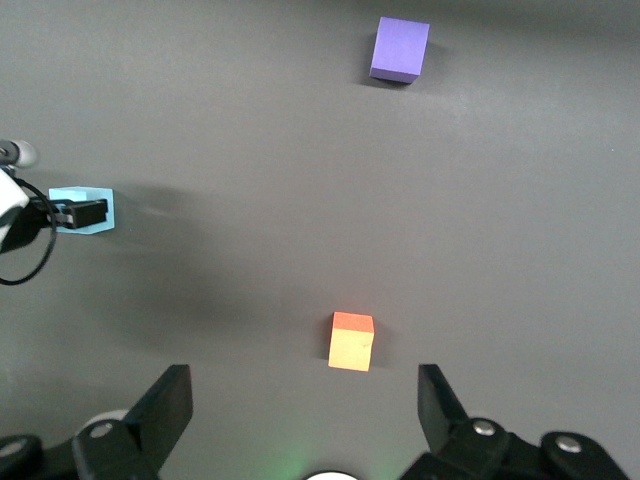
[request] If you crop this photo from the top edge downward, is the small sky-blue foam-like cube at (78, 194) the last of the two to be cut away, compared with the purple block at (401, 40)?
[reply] Yes.
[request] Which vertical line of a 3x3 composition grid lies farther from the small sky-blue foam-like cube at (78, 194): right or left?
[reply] Right.
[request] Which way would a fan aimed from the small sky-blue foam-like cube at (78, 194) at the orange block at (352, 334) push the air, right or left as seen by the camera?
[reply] Right.
